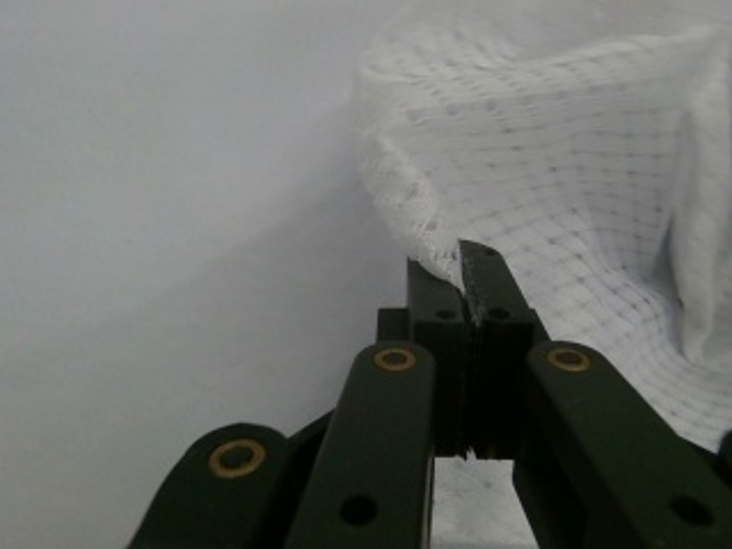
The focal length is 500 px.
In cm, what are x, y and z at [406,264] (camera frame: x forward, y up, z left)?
(10.7, 0.2, -0.9)

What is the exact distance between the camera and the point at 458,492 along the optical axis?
9.8 centimetres

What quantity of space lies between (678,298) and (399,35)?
12.4 cm

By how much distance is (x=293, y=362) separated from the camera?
111 millimetres

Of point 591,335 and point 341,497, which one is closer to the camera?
point 341,497

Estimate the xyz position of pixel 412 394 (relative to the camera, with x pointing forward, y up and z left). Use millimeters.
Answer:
(67, -16, -6)

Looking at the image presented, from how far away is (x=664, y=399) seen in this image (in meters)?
0.152

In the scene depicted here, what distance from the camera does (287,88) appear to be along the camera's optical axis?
0.435ft

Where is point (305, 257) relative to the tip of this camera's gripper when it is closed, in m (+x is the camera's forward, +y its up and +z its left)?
(0.009, 0.006, 0.032)

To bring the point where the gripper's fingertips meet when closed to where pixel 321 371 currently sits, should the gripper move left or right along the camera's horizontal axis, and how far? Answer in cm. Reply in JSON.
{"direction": "left", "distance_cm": 2.8}

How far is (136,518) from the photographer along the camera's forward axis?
93 mm

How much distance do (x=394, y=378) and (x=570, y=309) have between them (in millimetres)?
85

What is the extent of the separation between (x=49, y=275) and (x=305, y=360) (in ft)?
0.173

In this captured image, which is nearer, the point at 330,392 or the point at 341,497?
the point at 341,497

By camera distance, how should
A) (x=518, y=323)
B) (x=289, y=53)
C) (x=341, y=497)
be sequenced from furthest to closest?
(x=289, y=53) > (x=518, y=323) > (x=341, y=497)

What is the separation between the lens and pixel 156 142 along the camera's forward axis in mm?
115

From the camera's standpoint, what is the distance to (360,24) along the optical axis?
147 millimetres

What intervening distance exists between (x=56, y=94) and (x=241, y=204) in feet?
0.144

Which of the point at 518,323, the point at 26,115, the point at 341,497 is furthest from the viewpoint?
the point at 26,115

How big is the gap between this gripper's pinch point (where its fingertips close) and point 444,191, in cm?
2.6

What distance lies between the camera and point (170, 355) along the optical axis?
0.338ft

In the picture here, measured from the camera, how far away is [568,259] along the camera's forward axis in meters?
0.140

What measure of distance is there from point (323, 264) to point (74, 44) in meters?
0.074

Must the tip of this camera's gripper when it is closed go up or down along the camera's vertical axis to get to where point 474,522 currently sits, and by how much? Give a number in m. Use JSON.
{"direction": "down", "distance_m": 0.048}

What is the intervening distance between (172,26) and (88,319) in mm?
75

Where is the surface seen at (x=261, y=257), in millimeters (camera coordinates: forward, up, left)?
(116, 4, 24)
